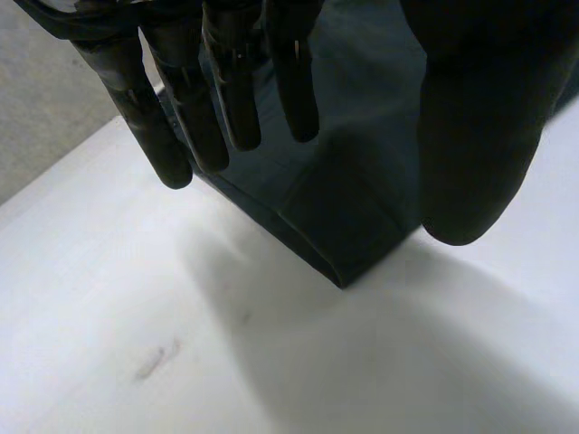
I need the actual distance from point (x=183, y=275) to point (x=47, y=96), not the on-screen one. Approximately 54.1 cm
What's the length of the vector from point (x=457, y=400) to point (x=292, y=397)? Approximately 5.6 cm
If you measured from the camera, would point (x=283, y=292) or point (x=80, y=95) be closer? Point (x=283, y=292)
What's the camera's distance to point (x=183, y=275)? Approximately 20.6 cm
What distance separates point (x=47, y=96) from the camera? Approximately 56.7 cm
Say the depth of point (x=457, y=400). Approximately 10.9 cm
